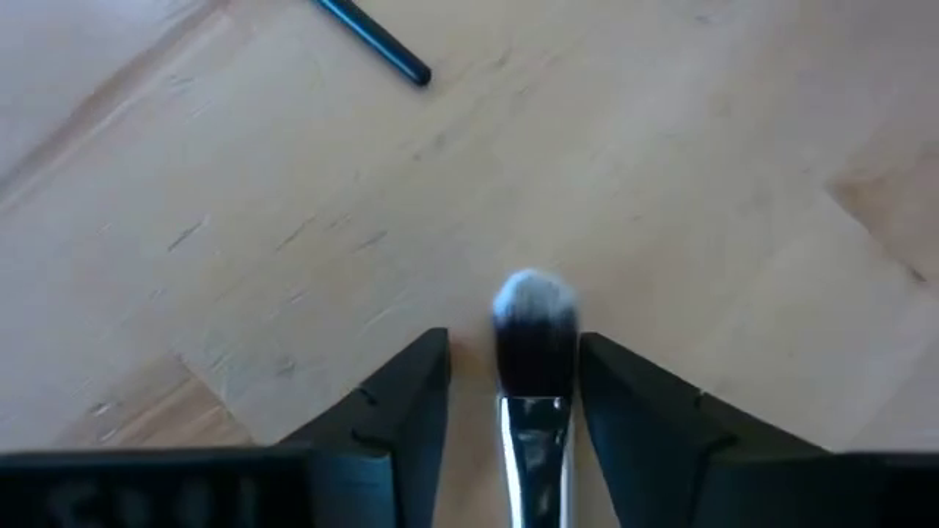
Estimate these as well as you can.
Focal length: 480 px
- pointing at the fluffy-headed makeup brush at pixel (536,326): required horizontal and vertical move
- 0.003 m right / 0.009 m up
